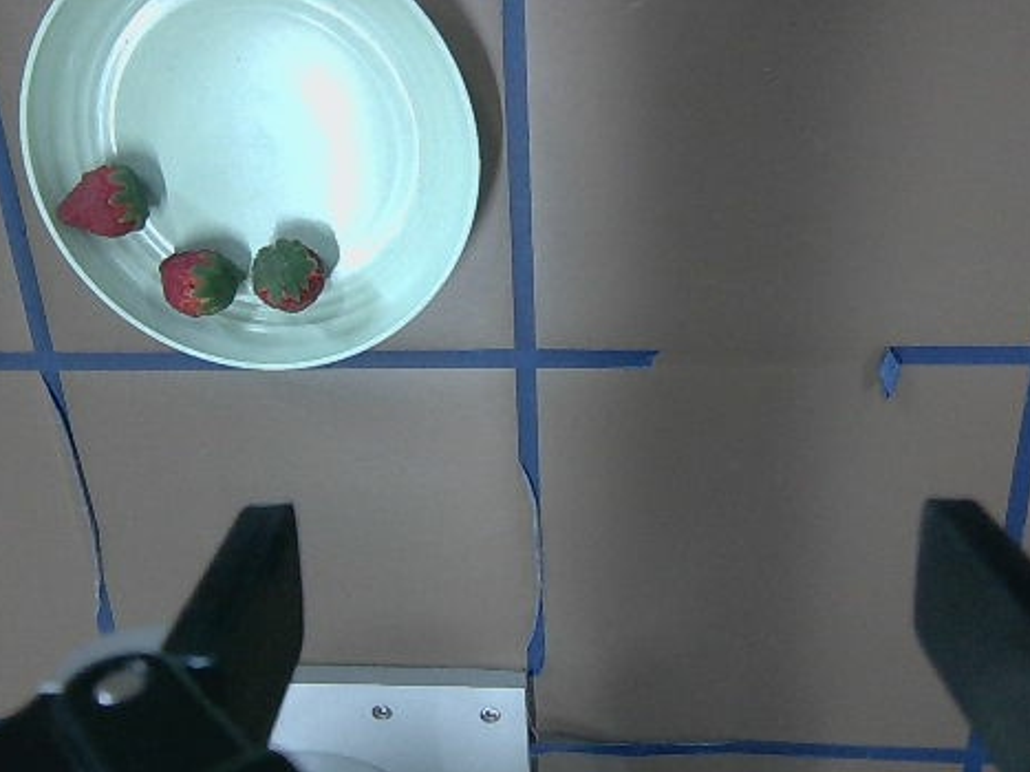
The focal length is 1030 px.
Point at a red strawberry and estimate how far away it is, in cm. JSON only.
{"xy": [104, 204], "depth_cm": 44.1}
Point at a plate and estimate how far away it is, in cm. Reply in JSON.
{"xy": [228, 54], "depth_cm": 43.7}
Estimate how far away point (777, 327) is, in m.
0.47
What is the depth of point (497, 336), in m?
0.49
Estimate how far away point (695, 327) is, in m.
0.48
